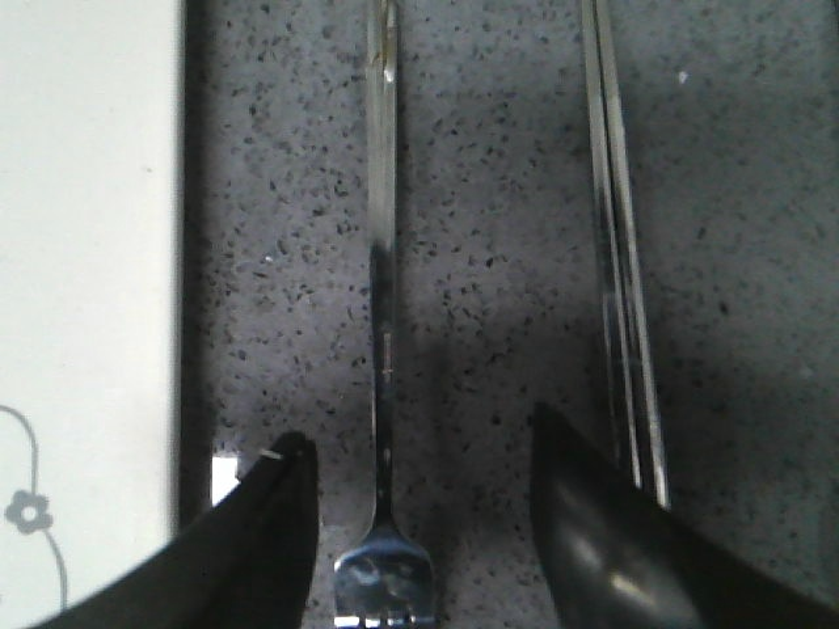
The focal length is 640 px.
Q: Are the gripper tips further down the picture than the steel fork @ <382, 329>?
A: Yes.
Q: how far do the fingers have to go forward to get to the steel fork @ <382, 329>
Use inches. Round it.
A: 2 inches.
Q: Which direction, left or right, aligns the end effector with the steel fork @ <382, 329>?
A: Left.
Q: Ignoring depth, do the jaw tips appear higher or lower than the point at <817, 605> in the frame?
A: Higher.
